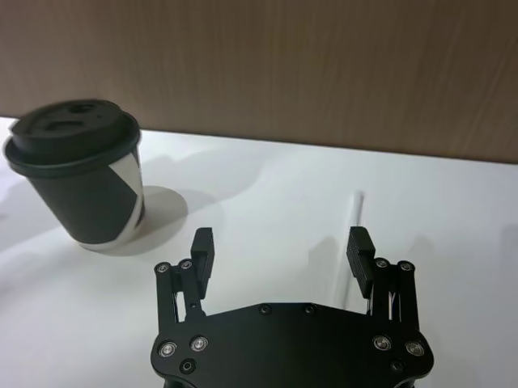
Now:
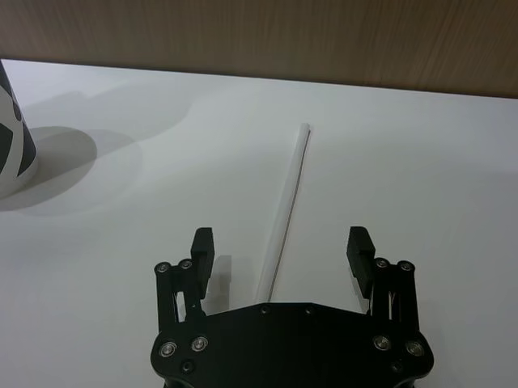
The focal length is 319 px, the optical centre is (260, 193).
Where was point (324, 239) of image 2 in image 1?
hidden
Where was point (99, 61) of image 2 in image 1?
[183, 130]
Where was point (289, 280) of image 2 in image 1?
hidden
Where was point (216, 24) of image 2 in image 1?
[283, 103]
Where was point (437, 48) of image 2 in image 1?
[477, 122]
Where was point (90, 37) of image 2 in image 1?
[179, 112]
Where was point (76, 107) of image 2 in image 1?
[167, 169]
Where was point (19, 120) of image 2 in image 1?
[141, 183]
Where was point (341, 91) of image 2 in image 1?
[389, 157]
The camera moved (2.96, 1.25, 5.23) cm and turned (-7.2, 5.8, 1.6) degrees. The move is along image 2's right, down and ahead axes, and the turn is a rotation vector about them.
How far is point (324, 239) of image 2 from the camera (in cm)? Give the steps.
In image 1: hidden, so can't triangulate
Estimated depth ≈ 21.0 cm
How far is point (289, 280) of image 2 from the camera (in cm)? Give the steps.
In image 1: hidden, so can't triangulate
Estimated depth ≈ 19.2 cm
